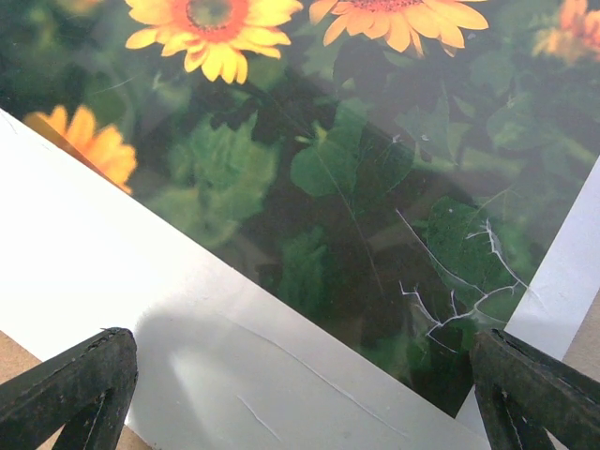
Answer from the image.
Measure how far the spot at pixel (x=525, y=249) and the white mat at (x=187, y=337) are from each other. Straight line: 0.099 metres.
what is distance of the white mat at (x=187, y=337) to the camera 0.102 metres.
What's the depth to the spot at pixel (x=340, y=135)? Close to 0.111 metres.
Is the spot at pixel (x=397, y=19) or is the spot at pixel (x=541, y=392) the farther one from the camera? The spot at pixel (x=397, y=19) is the farther one.
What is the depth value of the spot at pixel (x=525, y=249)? Maybe 0.104 metres.
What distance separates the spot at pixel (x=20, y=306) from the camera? About 0.104 metres.
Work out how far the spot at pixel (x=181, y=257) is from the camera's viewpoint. Around 0.105 metres.
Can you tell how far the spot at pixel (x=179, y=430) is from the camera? Roughly 0.099 metres from the viewpoint.
